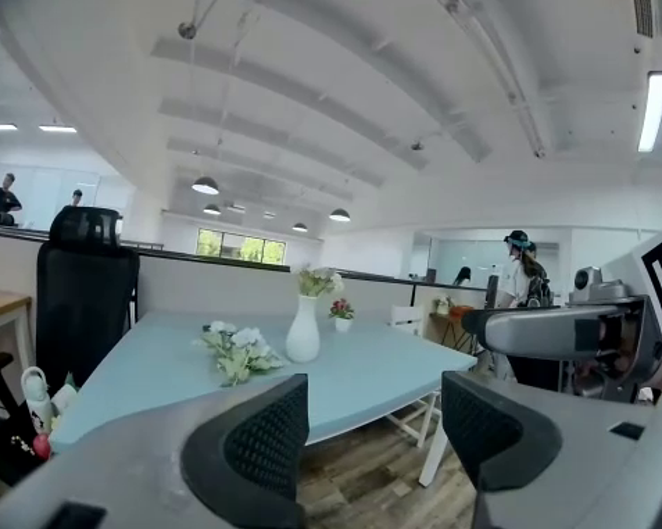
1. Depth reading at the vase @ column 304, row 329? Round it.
Along the camera's viewing axis, the vase @ column 304, row 329 is 0.6 m out.
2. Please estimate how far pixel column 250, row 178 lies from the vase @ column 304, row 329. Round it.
Measured in 3D, the distance from pixel column 250, row 178 to the vase @ column 304, row 329 is 6.7 m.
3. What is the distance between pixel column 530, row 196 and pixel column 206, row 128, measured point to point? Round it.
The direct distance between pixel column 530, row 196 and pixel column 206, row 128 works out to 6.4 m.
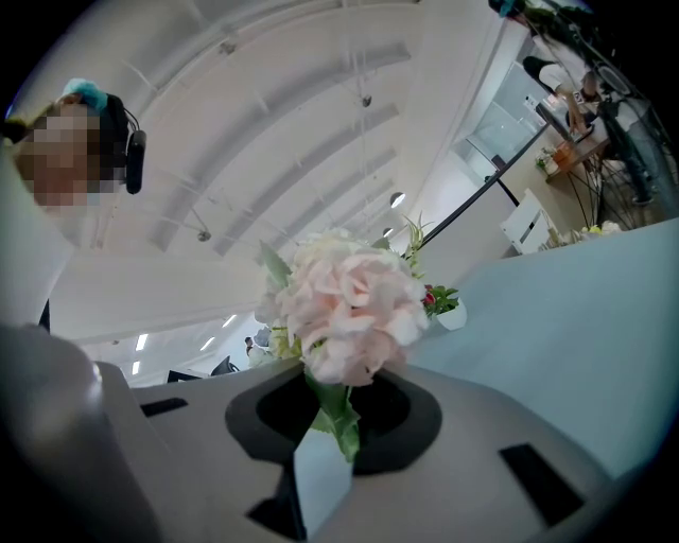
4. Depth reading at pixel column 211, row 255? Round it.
Along the camera's viewing axis, pixel column 211, row 255 is 3.3 m out.
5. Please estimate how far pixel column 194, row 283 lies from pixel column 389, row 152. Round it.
Measured in 3D, the distance from pixel column 194, row 283 to pixel column 389, row 152 is 6.0 m.
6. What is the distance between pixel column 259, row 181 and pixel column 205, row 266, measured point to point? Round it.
The direct distance between pixel column 259, row 181 and pixel column 205, row 266 works out to 2.2 m.
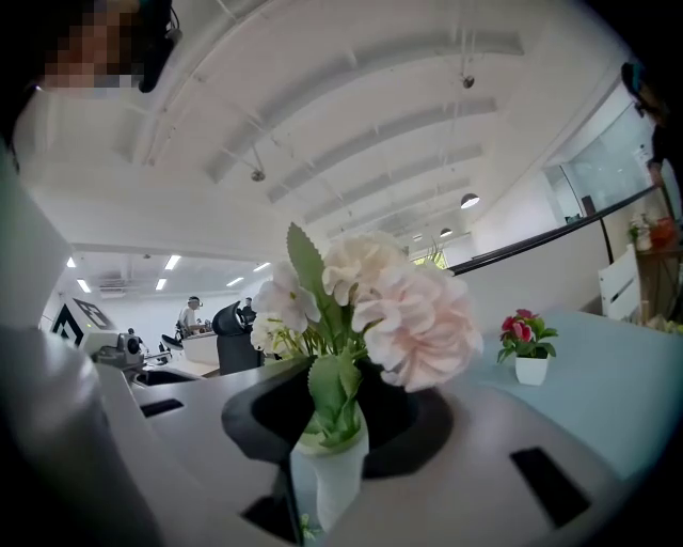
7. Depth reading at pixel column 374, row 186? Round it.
Along the camera's viewing axis, pixel column 374, row 186 is 4.0 m out.
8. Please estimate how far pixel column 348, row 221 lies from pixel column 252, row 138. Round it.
Measured in 3D, the distance from pixel column 348, row 221 to pixel column 252, row 138 is 4.0 m.
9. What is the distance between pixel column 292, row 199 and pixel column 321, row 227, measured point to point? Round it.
The direct distance between pixel column 292, row 199 and pixel column 321, row 227 works out to 1.7 m.
